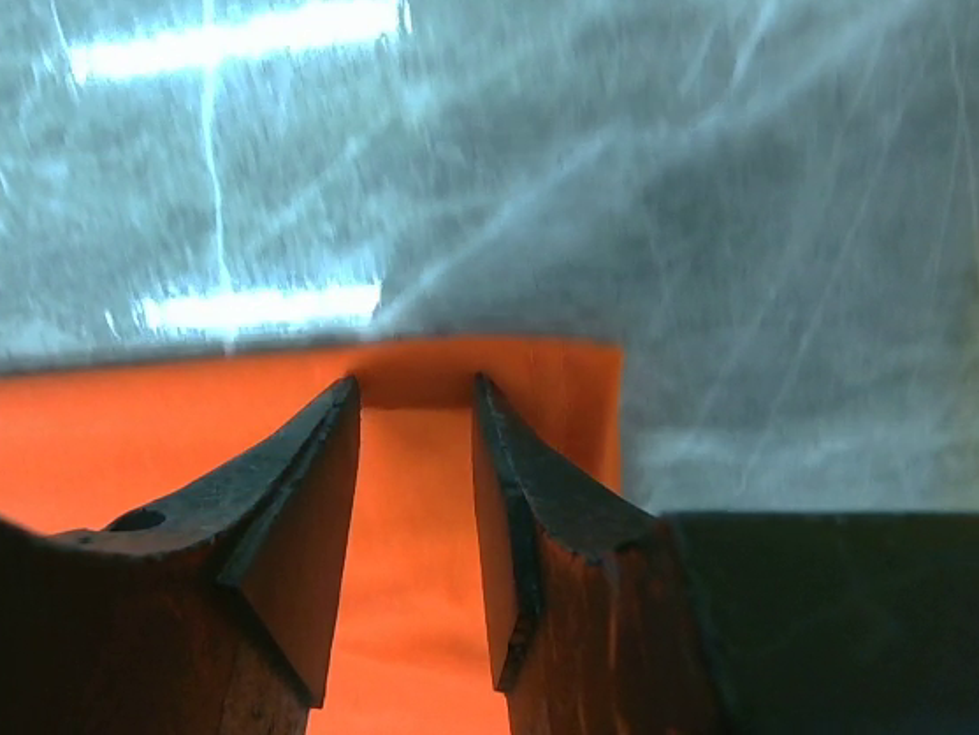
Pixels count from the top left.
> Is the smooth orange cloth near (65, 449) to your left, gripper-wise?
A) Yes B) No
A
